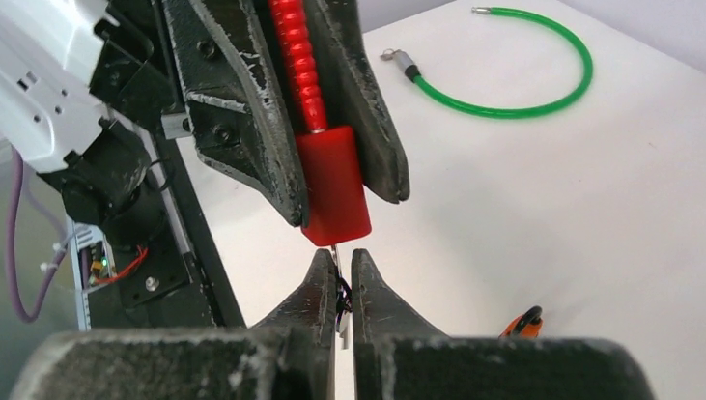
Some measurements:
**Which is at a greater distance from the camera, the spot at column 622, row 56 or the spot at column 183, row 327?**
spot at column 622, row 56

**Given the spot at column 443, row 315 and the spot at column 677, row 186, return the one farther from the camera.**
spot at column 677, row 186

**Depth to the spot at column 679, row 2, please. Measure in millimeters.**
594

